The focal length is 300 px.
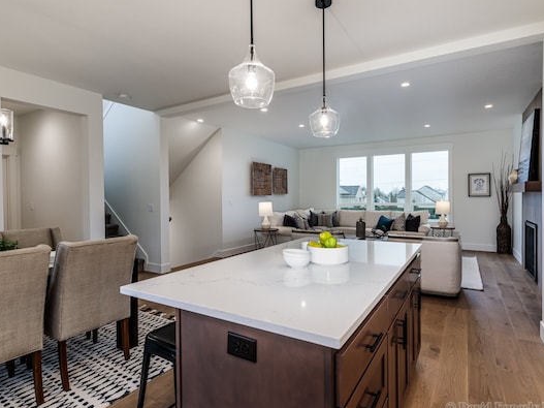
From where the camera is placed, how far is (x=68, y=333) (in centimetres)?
209

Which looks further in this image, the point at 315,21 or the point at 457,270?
the point at 457,270

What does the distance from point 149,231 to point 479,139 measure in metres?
6.91

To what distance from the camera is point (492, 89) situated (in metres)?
3.77

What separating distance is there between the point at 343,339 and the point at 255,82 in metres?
1.45

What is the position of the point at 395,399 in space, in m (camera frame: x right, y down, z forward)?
(0.62, 0.97, 1.49)

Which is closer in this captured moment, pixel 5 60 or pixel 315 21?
pixel 315 21

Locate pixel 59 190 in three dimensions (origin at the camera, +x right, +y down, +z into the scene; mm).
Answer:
(-3009, -194, 4525)

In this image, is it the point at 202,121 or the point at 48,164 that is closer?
the point at 48,164

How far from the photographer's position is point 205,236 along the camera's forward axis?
20.9 feet

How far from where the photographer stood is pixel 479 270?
477 cm

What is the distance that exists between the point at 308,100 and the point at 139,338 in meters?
3.55

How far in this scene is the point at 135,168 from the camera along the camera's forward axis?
5310 millimetres

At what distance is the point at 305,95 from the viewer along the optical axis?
4.14 metres

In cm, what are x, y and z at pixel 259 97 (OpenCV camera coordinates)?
(-7, -65, 185)

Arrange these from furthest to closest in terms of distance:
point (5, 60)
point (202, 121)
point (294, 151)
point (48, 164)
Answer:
point (294, 151) → point (202, 121) → point (48, 164) → point (5, 60)

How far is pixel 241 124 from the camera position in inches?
232

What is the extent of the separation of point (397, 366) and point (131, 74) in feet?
12.3

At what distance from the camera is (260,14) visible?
2324 millimetres

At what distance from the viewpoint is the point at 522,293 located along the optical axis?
3594 millimetres

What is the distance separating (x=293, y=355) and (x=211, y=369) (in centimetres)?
38

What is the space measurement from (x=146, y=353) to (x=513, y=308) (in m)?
3.66

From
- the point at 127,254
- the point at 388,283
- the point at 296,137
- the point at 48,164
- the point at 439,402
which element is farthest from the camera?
the point at 296,137
